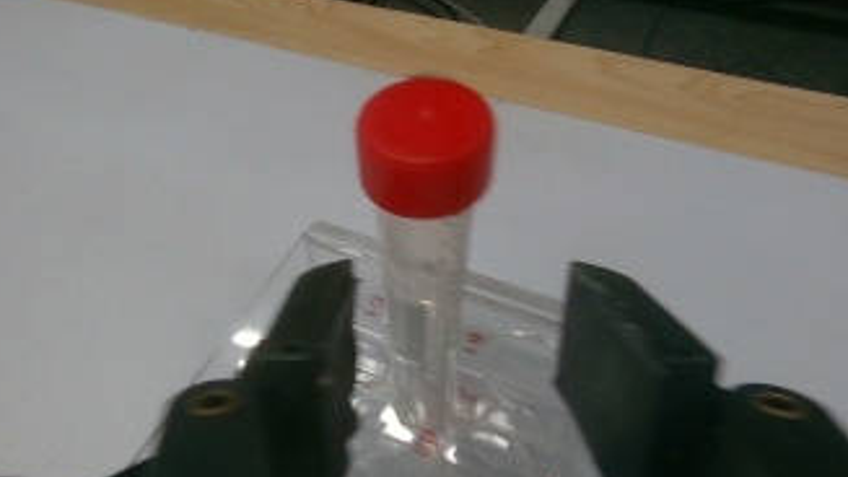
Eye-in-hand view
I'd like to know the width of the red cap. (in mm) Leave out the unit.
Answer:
19
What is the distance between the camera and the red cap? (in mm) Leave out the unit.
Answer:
81
